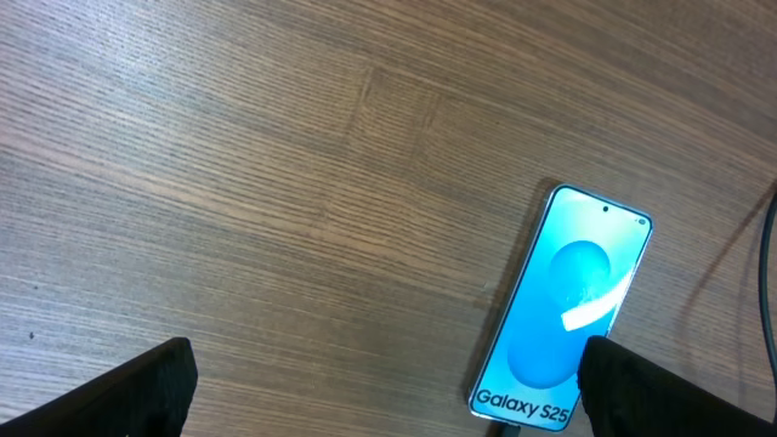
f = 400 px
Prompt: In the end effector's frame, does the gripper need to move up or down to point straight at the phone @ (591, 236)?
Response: Down.

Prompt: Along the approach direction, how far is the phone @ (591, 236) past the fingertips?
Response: About 13.3 cm.

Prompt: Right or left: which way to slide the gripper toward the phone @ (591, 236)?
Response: right

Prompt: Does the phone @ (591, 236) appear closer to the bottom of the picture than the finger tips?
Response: No.

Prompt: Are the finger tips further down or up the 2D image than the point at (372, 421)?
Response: Up.

